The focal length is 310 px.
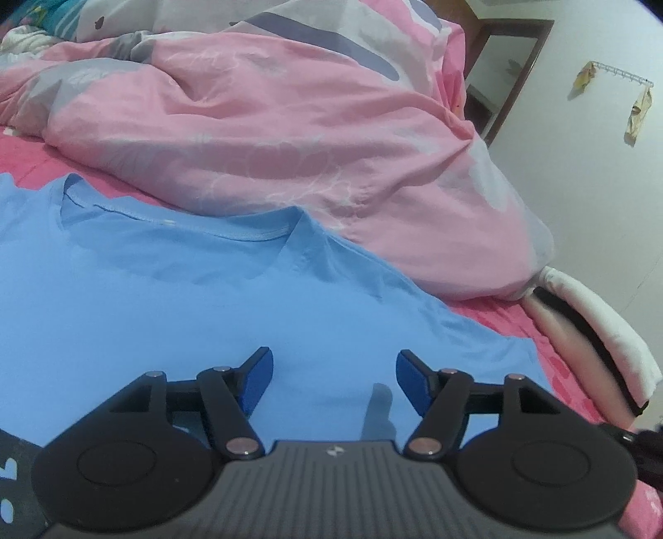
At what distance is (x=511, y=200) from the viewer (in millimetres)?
390

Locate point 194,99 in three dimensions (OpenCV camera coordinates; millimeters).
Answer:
(-147, -192, 260)

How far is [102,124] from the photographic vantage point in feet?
0.62

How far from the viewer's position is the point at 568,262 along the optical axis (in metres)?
1.13

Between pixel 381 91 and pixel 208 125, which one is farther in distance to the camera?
pixel 381 91

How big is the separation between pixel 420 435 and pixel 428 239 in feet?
0.84

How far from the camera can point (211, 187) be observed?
0.722 ft

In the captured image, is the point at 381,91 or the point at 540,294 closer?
the point at 381,91

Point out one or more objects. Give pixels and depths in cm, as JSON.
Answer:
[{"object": "light blue T-shirt", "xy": [187, 299], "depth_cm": 14.9}]

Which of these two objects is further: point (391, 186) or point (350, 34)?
point (350, 34)

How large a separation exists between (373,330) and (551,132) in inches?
71.55

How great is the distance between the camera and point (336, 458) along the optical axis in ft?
0.19

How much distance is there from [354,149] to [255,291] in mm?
166

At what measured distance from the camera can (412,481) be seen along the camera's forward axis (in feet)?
0.16

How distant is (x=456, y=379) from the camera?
92 mm

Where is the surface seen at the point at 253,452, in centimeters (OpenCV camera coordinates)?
(-1.7, 3.7, 5.8)

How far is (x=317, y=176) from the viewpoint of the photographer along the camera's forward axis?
0.26 m

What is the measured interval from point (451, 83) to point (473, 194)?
0.34m
